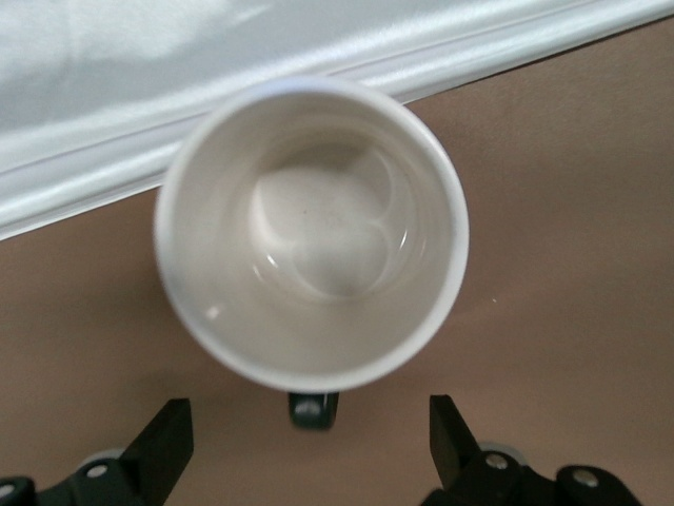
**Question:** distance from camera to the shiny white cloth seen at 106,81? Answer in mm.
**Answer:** 191 mm

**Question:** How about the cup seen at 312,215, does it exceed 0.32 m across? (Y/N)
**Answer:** N

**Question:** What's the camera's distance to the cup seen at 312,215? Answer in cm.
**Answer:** 19.7 cm

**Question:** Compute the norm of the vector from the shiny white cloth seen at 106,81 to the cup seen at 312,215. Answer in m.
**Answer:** 0.116 m

